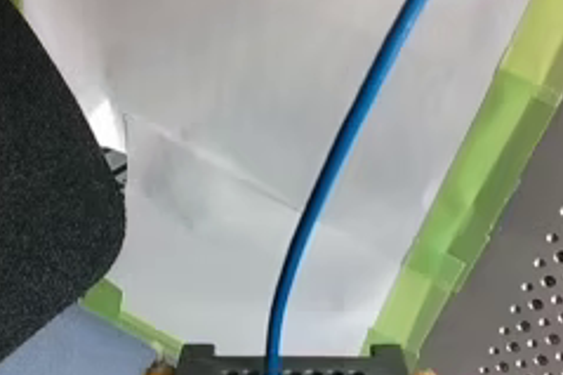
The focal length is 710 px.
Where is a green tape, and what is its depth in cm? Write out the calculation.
Location: (474, 213)
Endpoints: (461, 153), (517, 183)
Size in pixels = sqrt((517 - 461)^2 + (183 - 153)^2) = 64 px
True size: about 3.9 cm
Distance from the camera = focal length * true size / size in pixels = 710 * 3.9 / 64 = 43.3 cm
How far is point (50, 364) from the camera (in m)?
0.815
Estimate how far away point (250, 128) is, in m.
0.537
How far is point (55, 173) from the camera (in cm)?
59.1
